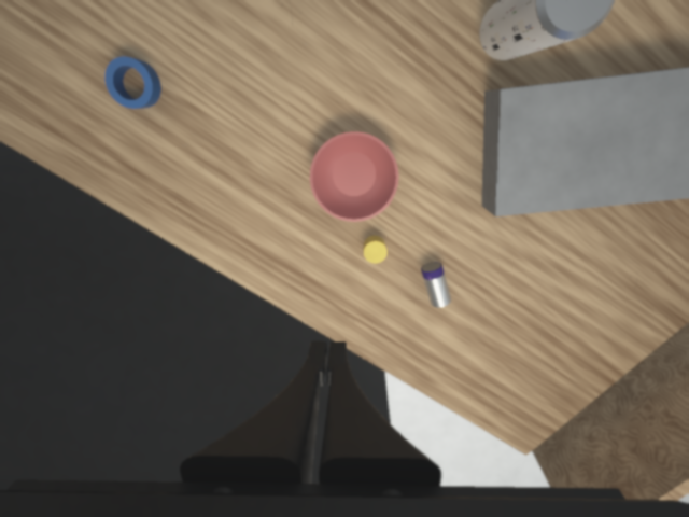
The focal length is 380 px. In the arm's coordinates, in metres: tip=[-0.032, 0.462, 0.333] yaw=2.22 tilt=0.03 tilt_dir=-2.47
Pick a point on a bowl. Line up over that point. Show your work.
Bowl: at (354, 177)
Where the gripper would land: (346, 185)
Offset right in the picture ≈ 0.009 m
Offset up in the picture ≈ 0.009 m
Picture right, in the arm's axes = (cos(yaw), sin(yaw)) = (cos(2.22), sin(2.22)) = (-0.605, 0.797)
Picture up, in the arm's axes = (-sin(yaw), cos(yaw)) = (-0.797, -0.605)
Move = offset right × picture right + offset up × picture up = 0.009 × (-0.605, 0.797) + 0.009 × (-0.797, -0.605) = (-0.013, 0.002) m
Goal = tip + move = (-0.032, 0.462) + (-0.013, 0.002) = (-0.045, 0.464) m
Distance to move = √((-0.013)² + 0.002²) = 0.013 m
Lined up before moving (within 0.02 m)? 0.013 < 0.02, so yes
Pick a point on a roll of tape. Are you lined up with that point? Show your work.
Roll of tape: at (118, 87)
Where the gripper would land: (346, 185)
Offset right in the picture ≈ -0.235 m
Offset up in the picture ≈ 0.104 m
Picture right, in the arm's axes = (cos(yaw), sin(yaw)) = (cos(2.22), sin(2.22)) = (-0.605, 0.797)
Picture up, in the arm's axes = (-sin(yaw), cos(yaw)) = (-0.797, -0.605)
Move = offset right × picture right + offset up × picture up = -0.235 × (-0.605, 0.797) + 0.104 × (-0.797, -0.605) = (0.059, -0.250) m
Goal = tip + move = (-0.032, 0.462) + (0.059, -0.250) = (0.027, 0.212) m
Distance to move = √(0.059² + (-0.250)²) = 0.257 m
Lined up (within 0.02 m)? 0.257 ≥ 0.02, so no
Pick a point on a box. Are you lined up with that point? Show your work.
Box: at (587, 143)
Where the gripper would land: (346, 185)
Offset right in the picture ≈ 0.235 m
Offset up in the picture ≈ 0.046 m
Picture right, in the arm's axes = (cos(yaw), sin(yaw)) = (cos(2.22), sin(2.22)) = (-0.605, 0.797)
Picture up, in the arm's axes = (-sin(yaw), cos(yaw)) = (-0.797, -0.605)
Move = offset right × picture right + offset up × picture up = 0.235 × (-0.605, 0.797) + 0.046 × (-0.797, -0.605) = (-0.179, 0.159) m
Goal = tip + move = (-0.032, 0.462) + (-0.179, 0.159) = (-0.211, 0.621) m
Distance to move = √((-0.179)² + 0.159²) = 0.239 m
Lined up (within 0.02 m)? 0.239 ≥ 0.02, so no
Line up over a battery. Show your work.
Battery: at (436, 284)
Where the gripper would land: (346, 185)
Offset right in the picture ≈ 0.107 m
Offset up in the picture ≈ -0.116 m
Picture right, in the arm's axes = (cos(yaw), sin(yaw)) = (cos(2.22), sin(2.22)) = (-0.605, 0.797)
Picture up, in the arm's axes = (-sin(yaw), cos(yaw)) = (-0.797, -0.605)
Move = offset right × picture right + offset up × picture up = 0.107 × (-0.605, 0.797) + (-0.116) × (-0.797, -0.605) = (0.028, 0.155) m
Goal = tip + move = (-0.032, 0.462) + (0.028, 0.155) = (-0.004, 0.617) m
Distance to move = √(0.028² + 0.155²) = 0.158 m
Lined up before moving (within 0.02 m)? 0.158 ≥ 0.02, so no
